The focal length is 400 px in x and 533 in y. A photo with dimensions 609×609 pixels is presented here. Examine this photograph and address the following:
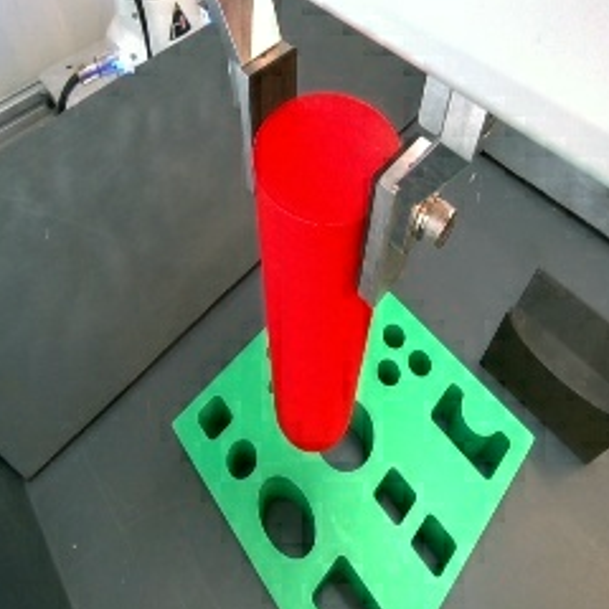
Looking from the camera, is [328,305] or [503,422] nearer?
[328,305]

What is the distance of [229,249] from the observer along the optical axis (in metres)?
0.48

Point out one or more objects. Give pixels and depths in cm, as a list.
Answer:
- green plastic block (359, 473): 34.1 cm
- tall glossy red cylinder (315, 270): 13.9 cm

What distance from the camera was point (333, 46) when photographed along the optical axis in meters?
0.63

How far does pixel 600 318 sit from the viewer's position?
42.9cm

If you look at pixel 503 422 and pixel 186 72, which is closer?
pixel 503 422

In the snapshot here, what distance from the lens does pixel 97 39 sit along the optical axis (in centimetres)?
76.6

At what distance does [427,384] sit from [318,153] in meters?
0.28

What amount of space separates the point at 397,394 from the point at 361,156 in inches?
10.43

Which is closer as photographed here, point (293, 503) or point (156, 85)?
point (293, 503)

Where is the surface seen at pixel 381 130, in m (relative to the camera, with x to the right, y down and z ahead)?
(0.028, -0.047, 0.143)

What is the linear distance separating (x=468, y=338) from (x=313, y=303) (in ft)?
1.19

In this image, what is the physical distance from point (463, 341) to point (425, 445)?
5.71 inches

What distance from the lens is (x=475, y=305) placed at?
48.1cm

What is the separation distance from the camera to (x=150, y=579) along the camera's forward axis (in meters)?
0.35

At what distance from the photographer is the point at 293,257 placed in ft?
0.46

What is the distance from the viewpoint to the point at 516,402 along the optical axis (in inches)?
16.71

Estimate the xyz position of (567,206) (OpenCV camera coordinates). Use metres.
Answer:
(0.356, -0.100, 0.543)
